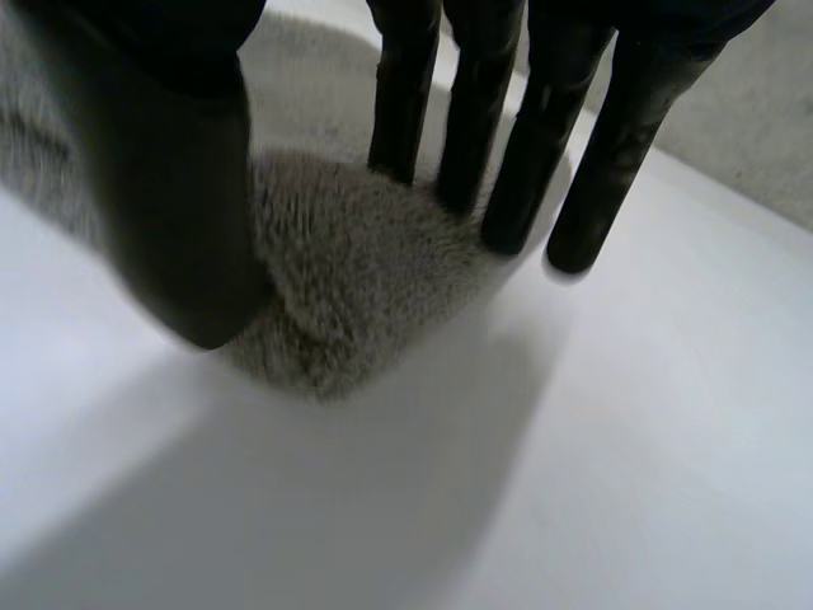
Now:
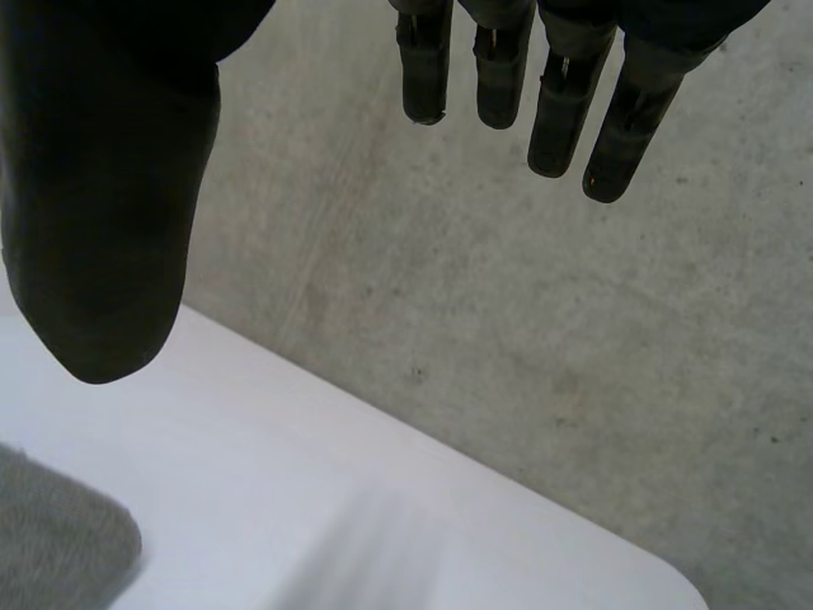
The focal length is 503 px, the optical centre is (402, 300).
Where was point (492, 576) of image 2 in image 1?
[711, 229]
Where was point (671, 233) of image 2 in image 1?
out of view
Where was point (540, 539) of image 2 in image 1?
[762, 228]
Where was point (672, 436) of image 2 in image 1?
out of view
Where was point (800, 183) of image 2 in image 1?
out of view
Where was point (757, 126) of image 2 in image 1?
out of view
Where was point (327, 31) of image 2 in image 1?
out of view
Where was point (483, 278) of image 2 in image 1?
out of view
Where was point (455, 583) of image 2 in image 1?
[670, 221]
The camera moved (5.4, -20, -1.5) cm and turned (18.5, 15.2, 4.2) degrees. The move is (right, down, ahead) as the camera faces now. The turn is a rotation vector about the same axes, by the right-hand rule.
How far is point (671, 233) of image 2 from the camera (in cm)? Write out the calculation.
Same point in image 1: out of view, so can't triangulate
Depth: about 60.7 cm
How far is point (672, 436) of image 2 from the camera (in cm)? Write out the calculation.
Same point in image 1: out of view, so can't triangulate
Depth: about 64.1 cm
